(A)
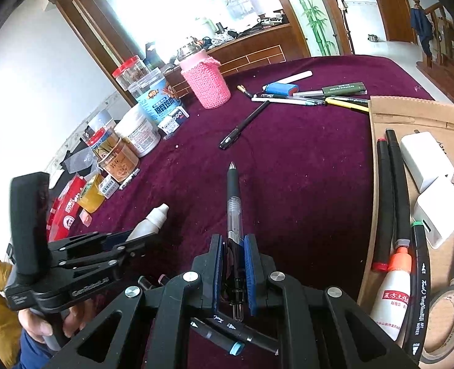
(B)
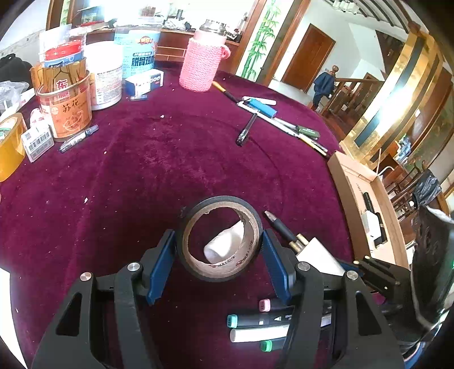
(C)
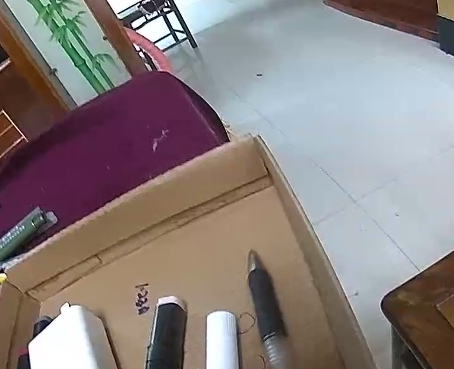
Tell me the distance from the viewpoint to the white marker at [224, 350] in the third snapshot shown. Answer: It's 162 millimeters away.
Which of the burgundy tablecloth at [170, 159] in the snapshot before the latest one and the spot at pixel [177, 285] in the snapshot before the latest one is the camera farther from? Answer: The burgundy tablecloth at [170, 159] in the snapshot before the latest one is the more distant one.
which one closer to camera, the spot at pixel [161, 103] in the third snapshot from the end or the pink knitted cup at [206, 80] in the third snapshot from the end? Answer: The pink knitted cup at [206, 80] in the third snapshot from the end, it seems.
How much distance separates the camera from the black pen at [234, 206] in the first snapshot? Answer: 143 millimeters or so.
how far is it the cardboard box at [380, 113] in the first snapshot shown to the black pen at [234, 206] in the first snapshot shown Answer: It comes to 225 millimeters.
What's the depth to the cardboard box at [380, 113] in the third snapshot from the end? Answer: It's 174 millimeters away.
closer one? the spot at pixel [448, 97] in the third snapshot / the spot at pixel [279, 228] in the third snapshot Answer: It looks like the spot at pixel [279, 228] in the third snapshot is nearer.
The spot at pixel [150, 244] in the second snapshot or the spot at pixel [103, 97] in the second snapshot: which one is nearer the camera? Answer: The spot at pixel [150, 244] in the second snapshot is nearer the lens.
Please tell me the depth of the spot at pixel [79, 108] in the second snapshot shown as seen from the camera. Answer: Depth: 162 millimeters.
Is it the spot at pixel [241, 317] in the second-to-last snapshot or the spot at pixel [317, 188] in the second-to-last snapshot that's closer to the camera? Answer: The nearer one is the spot at pixel [241, 317] in the second-to-last snapshot.
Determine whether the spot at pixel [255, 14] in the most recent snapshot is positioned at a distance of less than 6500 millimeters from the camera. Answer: yes
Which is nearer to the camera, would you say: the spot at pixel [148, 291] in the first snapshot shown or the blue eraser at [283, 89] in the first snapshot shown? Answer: The spot at pixel [148, 291] in the first snapshot shown, by the look of it.
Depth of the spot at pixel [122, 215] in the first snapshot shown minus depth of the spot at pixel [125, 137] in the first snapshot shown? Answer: -80 millimeters.
